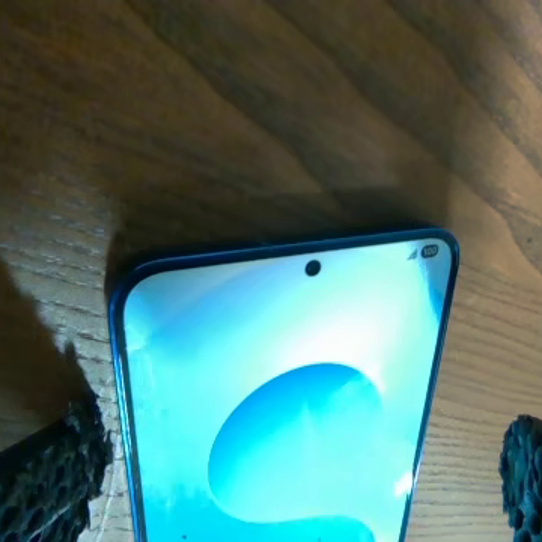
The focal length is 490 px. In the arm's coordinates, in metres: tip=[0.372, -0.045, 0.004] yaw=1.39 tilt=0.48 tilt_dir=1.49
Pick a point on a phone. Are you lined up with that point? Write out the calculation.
Phone: at (277, 339)
Where the gripper would land: (271, 410)
Offset right in the picture ≈ 0.002 m
Offset up in the picture ≈ 0.018 m
Picture right, in the arm's axes = (cos(yaw), sin(yaw)) = (cos(1.39), sin(1.39)) = (0.180, 0.984)
Picture up, in the arm's axes = (-sin(yaw), cos(yaw)) = (-0.984, 0.180)
Move = offset right × picture right + offset up × picture up = 0.002 × (0.180, 0.984) + 0.018 × (-0.984, 0.180) = (-0.017, 0.005) m
Goal = tip + move = (0.372, -0.045) + (-0.017, 0.005) = (0.355, -0.040) m
Distance to move = √((-0.017)² + 0.005²) = 0.018 m
Lined up (within 0.02 m)? 0.018 < 0.02, so yes
